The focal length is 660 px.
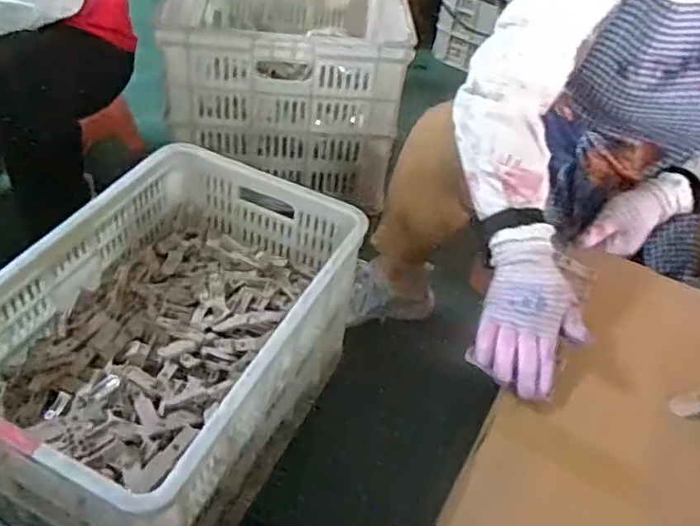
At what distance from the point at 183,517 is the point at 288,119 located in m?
0.815

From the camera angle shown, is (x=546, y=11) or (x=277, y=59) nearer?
(x=546, y=11)

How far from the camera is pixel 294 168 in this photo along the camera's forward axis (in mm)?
1361

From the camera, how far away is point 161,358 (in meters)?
0.940

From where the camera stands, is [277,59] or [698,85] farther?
[277,59]

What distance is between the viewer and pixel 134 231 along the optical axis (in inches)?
38.73

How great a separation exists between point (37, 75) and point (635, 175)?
39.96 inches

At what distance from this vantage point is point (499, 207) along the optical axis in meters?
0.808

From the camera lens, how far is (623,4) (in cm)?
84.2

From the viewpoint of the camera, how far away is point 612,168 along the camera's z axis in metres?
0.994

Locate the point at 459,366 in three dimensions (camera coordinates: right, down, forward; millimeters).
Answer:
(192, 181, 1172)

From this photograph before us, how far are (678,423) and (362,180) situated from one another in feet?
2.683

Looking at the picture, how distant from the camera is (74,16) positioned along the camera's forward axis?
1116mm

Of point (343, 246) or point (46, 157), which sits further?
point (46, 157)

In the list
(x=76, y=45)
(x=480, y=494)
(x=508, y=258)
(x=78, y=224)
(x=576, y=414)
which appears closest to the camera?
(x=480, y=494)

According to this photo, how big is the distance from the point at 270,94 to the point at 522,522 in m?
0.910

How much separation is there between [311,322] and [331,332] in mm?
150

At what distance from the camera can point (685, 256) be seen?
991mm

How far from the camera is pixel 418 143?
3.118 feet

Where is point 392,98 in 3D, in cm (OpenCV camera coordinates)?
(8.2, -32.1, 128.6)

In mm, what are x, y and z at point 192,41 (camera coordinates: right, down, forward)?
(-286, -402, 1179)

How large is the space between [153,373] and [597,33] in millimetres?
750

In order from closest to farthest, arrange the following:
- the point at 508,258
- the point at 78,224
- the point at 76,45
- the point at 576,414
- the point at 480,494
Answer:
the point at 480,494, the point at 576,414, the point at 508,258, the point at 78,224, the point at 76,45
